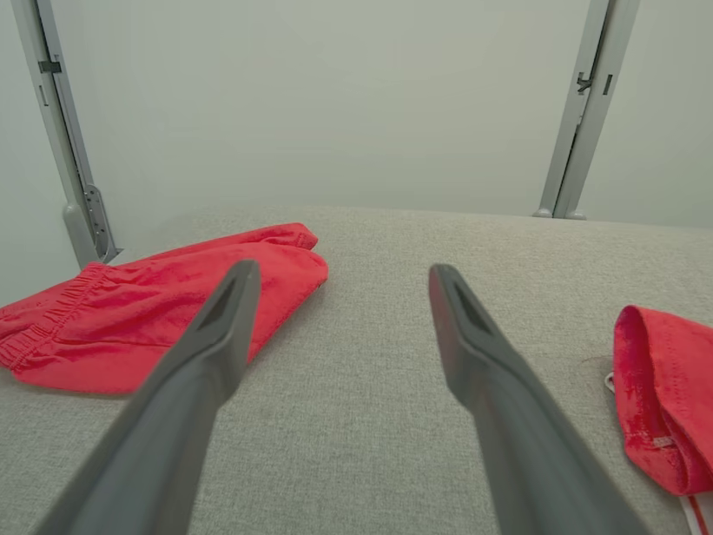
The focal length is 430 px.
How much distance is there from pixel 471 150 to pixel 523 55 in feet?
0.600

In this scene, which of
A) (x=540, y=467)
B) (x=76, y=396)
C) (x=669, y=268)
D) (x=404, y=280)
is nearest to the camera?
(x=540, y=467)

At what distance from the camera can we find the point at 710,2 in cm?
68.0

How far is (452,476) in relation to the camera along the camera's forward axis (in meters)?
0.228

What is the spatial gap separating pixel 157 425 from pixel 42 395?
27.1 cm

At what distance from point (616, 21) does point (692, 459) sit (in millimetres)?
755

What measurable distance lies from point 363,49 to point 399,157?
20.8 cm

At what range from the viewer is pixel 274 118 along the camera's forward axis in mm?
811

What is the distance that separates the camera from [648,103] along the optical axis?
76.7cm

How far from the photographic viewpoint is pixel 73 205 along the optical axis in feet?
2.573

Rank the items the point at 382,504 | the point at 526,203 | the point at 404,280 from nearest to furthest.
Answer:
the point at 382,504, the point at 404,280, the point at 526,203

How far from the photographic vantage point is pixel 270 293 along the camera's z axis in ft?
0.968

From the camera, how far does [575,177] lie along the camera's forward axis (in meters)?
0.845

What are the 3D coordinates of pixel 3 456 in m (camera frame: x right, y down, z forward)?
(-0.200, 0.108, 0.225)

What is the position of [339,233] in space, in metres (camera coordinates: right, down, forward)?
(-0.018, -0.037, 0.451)

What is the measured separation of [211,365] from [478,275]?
1.104 ft

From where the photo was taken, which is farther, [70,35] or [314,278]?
[70,35]

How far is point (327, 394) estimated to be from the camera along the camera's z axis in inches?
10.48

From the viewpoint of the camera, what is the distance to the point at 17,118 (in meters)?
0.639

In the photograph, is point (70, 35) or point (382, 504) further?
point (70, 35)

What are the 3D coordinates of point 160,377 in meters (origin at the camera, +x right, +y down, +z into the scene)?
(-0.033, 0.019, 0.070)

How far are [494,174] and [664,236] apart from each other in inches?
16.00

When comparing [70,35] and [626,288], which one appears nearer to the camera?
[626,288]
